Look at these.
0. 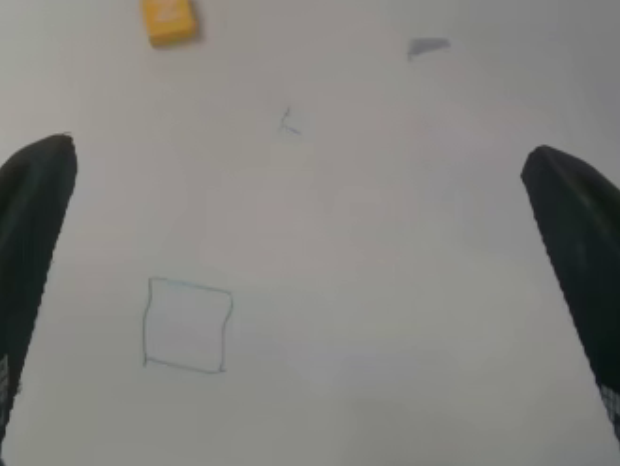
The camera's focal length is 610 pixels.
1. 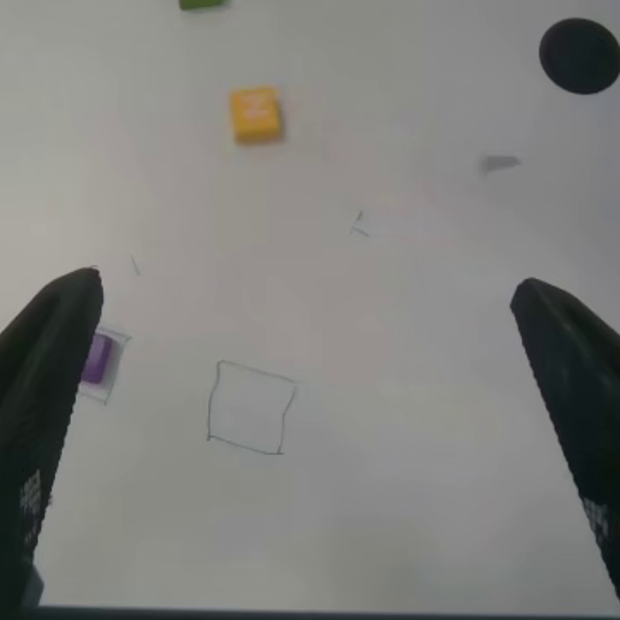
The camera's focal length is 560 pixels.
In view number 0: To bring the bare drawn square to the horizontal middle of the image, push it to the right.
